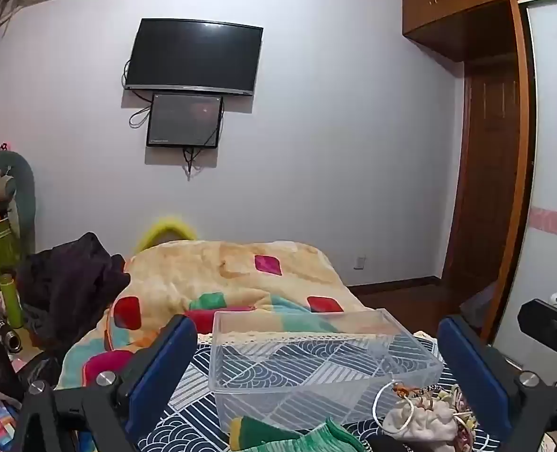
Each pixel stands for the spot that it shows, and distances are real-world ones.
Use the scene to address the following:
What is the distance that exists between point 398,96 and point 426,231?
43.37 inches

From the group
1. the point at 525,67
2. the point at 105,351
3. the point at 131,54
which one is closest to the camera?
the point at 105,351

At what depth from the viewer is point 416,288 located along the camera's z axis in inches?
86.27

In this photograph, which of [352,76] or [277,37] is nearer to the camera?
[277,37]

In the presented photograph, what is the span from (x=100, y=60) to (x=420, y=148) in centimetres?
226.7

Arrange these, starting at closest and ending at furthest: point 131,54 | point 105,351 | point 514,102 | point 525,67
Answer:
point 105,351 < point 525,67 < point 131,54 < point 514,102

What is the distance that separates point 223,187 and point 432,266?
186.2cm

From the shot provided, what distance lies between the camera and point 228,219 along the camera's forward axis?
5.481ft

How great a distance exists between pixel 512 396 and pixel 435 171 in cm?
236.5

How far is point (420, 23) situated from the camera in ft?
4.954

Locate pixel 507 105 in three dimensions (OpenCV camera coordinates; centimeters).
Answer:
(162.0, -91.7, 148.8)

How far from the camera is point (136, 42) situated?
1.217m

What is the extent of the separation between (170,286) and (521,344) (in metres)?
1.521

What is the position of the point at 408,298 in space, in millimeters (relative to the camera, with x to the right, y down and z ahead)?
(978, 555, 1999)

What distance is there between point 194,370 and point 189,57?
5.002 ft

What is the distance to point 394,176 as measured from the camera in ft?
6.363

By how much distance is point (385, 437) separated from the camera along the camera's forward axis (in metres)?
0.199

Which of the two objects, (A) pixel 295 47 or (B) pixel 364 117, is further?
(B) pixel 364 117

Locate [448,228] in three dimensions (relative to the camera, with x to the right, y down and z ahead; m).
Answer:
(1.412, 0.012, 2.136)

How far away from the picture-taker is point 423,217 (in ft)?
6.906

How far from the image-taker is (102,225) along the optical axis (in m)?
1.450

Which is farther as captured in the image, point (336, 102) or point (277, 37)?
point (336, 102)

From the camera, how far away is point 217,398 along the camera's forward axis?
9.19 inches
